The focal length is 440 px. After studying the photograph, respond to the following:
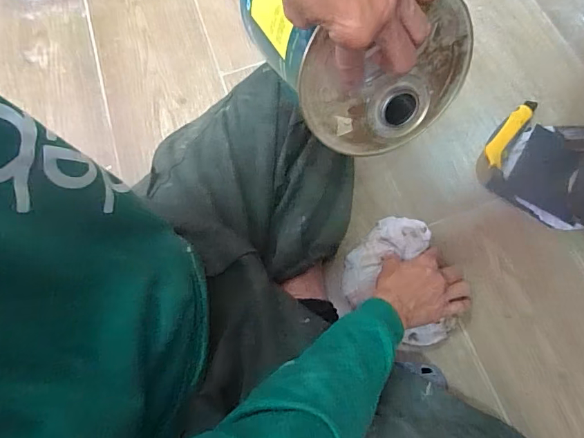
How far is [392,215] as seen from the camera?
2.160ft

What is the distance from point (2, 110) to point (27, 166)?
3.9 cm

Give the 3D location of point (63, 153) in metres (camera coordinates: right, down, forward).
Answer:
(-0.158, -0.047, 0.325)

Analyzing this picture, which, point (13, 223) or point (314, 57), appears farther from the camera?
point (314, 57)

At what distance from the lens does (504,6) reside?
2.559ft

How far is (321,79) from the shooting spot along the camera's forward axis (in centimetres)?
35.3

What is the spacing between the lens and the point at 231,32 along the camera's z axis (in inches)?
32.37

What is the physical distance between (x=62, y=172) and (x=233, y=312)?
0.220 m

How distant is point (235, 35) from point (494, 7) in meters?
0.495

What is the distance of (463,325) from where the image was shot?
0.603 meters

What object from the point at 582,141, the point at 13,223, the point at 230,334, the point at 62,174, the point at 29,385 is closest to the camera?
the point at 29,385

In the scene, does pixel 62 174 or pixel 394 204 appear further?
pixel 394 204

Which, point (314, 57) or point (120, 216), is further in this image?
point (120, 216)

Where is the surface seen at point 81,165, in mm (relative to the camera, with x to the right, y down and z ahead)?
(-153, -41, 342)

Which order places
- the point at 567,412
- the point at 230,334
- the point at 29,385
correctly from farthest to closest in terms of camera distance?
the point at 567,412 → the point at 230,334 → the point at 29,385

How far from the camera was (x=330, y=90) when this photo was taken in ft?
1.188

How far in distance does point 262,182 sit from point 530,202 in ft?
1.310

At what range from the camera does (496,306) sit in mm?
608

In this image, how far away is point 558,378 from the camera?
55.9 cm

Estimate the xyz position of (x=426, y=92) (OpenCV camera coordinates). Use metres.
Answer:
(0.126, -0.119, 0.394)

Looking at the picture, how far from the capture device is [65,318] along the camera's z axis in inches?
12.20

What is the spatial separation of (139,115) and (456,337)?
635 millimetres

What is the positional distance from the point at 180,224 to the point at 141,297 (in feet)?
0.516
